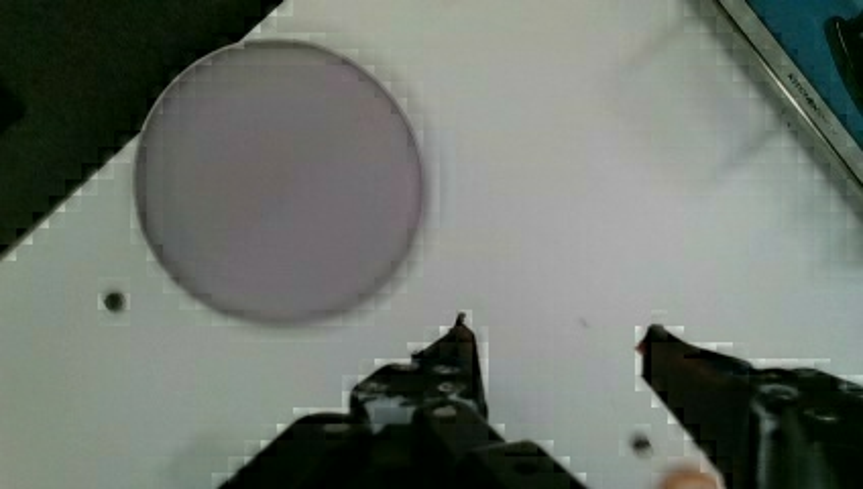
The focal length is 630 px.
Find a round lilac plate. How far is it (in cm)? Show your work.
Position in the image: (277, 178)
Endpoints: (135, 181), (424, 181)
Apparent span = 424 − 135 = 289 px
Physical span ≈ 23.0 cm
Depth = focal length × physical span ÷ apparent span = 630 × 23.0 ÷ 289 = 50.1 cm
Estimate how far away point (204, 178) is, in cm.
49.6
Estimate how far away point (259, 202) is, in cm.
49.9
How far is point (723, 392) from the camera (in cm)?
13.8
